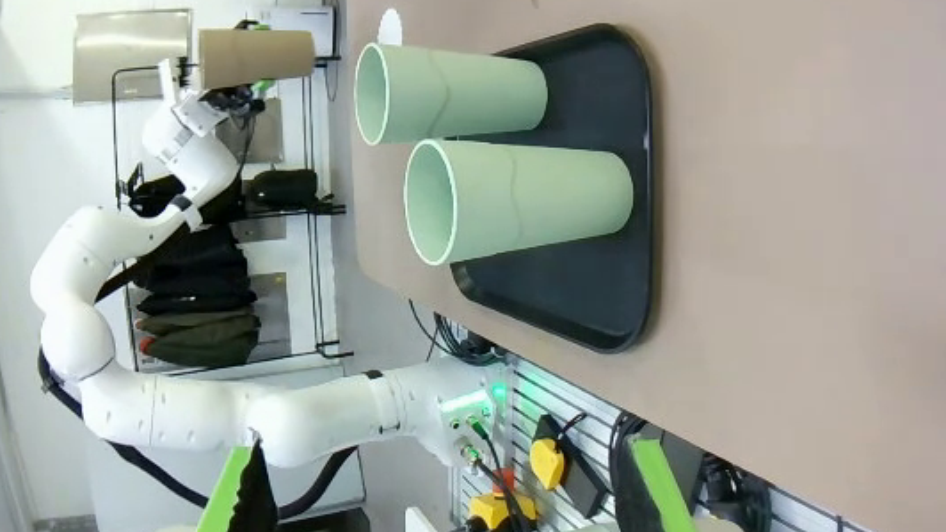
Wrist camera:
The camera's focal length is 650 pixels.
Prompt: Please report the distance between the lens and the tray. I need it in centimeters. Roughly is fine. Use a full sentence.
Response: The distance from the camera to the tray is 56 cm.

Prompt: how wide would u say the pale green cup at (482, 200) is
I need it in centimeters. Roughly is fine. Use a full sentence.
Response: The pale green cup at (482, 200) measures 7 cm across.

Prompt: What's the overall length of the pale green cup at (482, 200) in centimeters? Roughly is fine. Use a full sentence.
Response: Tip to tip, the pale green cup at (482, 200) measures about 17 cm.

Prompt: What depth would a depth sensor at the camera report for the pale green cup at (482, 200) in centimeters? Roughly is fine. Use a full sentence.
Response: The pale green cup at (482, 200) sits 41 cm from the camera.

